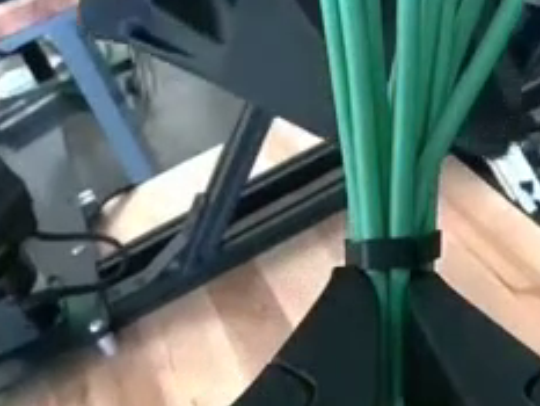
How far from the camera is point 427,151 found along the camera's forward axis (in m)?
0.102

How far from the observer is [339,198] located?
61.3 centimetres

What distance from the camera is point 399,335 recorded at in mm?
92

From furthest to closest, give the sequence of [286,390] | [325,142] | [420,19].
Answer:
1. [325,142]
2. [420,19]
3. [286,390]

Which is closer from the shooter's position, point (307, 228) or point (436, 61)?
point (436, 61)

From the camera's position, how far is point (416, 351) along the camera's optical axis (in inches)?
3.36

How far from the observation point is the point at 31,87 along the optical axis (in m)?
2.543

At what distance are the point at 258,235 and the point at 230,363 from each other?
11.7 centimetres

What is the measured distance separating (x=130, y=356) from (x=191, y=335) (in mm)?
48

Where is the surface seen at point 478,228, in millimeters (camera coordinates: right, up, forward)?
(153, -18, 540)

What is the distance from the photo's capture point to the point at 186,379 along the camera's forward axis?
1.730 feet

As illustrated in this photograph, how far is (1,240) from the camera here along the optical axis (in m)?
0.542

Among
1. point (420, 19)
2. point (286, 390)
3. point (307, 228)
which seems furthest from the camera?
point (307, 228)

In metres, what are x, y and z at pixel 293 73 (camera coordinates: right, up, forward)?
(0.004, 0.023, 0.132)

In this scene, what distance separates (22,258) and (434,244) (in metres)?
0.514

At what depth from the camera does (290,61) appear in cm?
13.1

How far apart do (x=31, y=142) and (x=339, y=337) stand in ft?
8.412

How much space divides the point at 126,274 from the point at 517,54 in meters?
0.447

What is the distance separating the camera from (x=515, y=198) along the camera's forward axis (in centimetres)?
54.6

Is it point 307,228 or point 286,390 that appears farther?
point 307,228

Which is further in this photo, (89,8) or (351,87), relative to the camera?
(89,8)

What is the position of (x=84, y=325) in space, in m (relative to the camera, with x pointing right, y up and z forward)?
(-0.138, -0.092, 0.575)

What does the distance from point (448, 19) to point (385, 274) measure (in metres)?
0.036
